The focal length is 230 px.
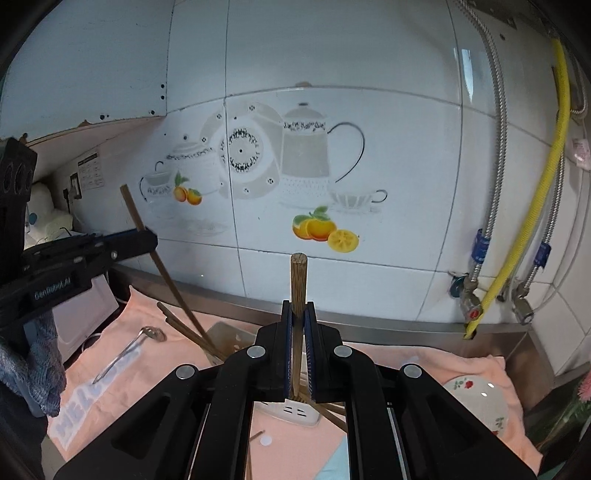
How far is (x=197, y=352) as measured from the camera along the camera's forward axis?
42.9 cm

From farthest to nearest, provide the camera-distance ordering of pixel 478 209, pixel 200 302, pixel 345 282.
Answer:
1. pixel 200 302
2. pixel 345 282
3. pixel 478 209

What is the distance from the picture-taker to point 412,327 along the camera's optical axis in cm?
35.1

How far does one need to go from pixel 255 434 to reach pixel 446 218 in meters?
0.449

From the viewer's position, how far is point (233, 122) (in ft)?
0.925

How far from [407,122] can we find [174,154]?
0.363 metres

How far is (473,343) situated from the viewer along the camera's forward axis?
1.043 feet

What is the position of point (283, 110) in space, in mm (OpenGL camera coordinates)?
(-15, 186, -260)

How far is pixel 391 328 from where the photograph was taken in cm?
35.5

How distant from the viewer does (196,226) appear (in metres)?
0.388

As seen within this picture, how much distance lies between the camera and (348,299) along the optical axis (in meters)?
0.376

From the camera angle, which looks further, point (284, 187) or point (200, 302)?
point (200, 302)

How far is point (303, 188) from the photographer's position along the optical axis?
0.307 metres

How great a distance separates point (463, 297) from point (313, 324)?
0.299 meters

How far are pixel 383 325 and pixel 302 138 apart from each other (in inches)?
12.83

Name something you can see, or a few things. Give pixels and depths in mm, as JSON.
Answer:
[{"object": "holder", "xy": [292, 408], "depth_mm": 271}]

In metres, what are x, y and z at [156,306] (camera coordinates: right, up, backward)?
(-0.362, -0.145, -0.503)

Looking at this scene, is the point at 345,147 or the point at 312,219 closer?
the point at 345,147
